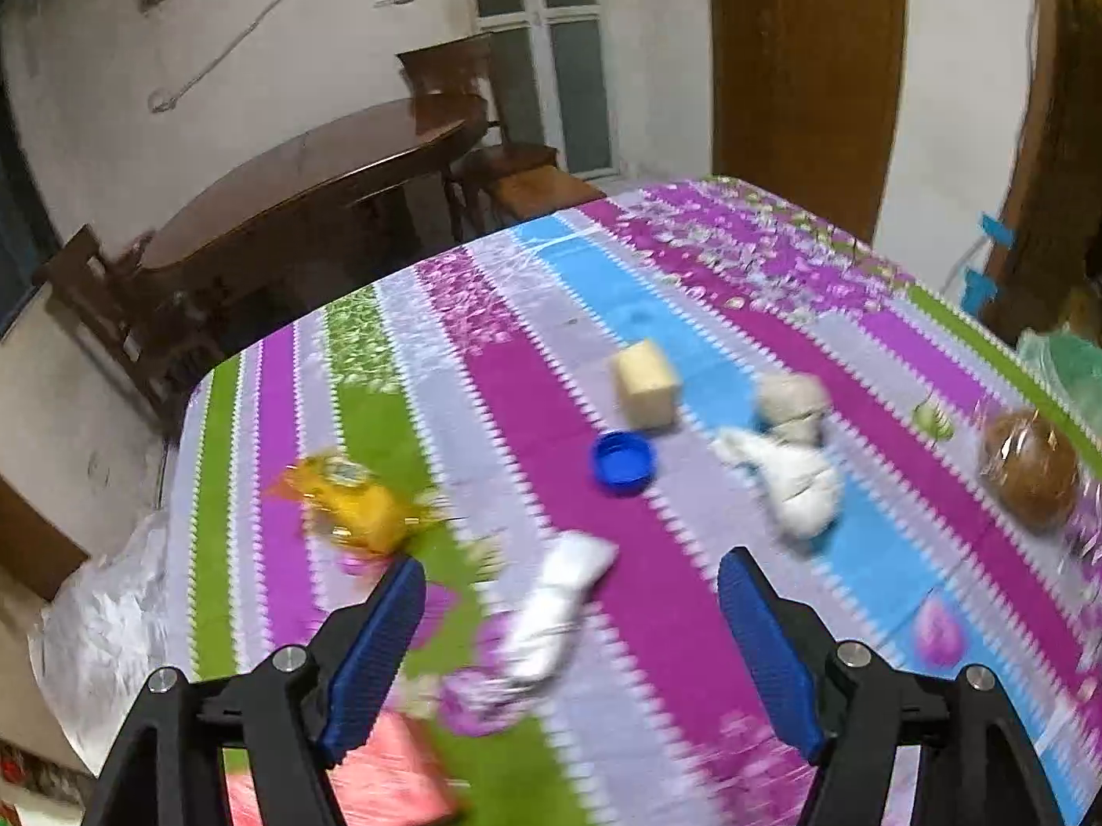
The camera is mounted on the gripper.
Suppose a depth sensor read the tan block at (646, 393) as exactly as far away as the red packet at (389, 793), and the reading for the red packet at (389, 793) was accurate. Was the reading for the tan block at (646, 393) too low or too high?
too low
If a depth image from this camera shows near things brighter, would the blue cap at (622, 460) appear darker than the red packet at (389, 793)?
yes
To crop away whatever lies beyond the tan block at (646, 393), on the side opposite the red packet at (389, 793), which edge of the image would you trim, left or right?
right
The arm must reach the tan block at (646, 393), starting from the red packet at (389, 793); which direction across the image is that, right or left?
right
Hit the yellow wrapper at (358, 503) sideways toward the farthest side edge of the frame. Which way is that, left or right?
right
